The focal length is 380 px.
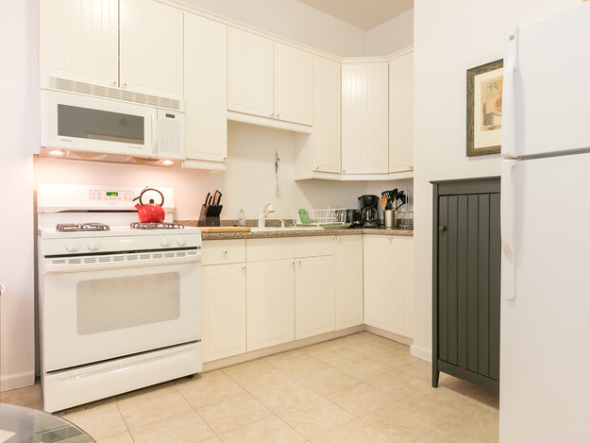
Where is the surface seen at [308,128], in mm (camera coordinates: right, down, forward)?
(141, -856, 3479)

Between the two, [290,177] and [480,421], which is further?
[290,177]

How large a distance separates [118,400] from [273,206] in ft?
5.90

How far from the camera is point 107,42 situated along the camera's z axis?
2.58 metres

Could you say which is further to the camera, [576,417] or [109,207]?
[109,207]

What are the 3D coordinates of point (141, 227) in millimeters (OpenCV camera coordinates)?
(-930, 34, 2470)

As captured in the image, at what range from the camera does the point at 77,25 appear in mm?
2488

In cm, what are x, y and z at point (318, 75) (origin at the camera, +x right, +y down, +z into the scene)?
(24, -137, 350)

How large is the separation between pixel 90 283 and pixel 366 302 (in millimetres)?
2086

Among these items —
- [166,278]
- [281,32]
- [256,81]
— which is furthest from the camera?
[281,32]

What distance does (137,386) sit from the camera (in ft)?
7.64

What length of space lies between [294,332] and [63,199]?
1.84 metres

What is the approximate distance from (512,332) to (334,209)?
104 inches

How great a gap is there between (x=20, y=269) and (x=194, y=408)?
146 cm

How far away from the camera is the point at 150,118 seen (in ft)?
8.75

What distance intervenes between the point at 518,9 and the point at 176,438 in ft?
9.76

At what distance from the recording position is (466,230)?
2.00m

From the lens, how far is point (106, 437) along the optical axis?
192cm

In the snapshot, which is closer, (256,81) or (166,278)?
(166,278)

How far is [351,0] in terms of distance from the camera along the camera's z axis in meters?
3.73

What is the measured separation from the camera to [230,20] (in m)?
3.01

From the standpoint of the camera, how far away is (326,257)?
10.2ft

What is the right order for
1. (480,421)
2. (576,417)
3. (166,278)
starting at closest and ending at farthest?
(576,417) → (480,421) → (166,278)
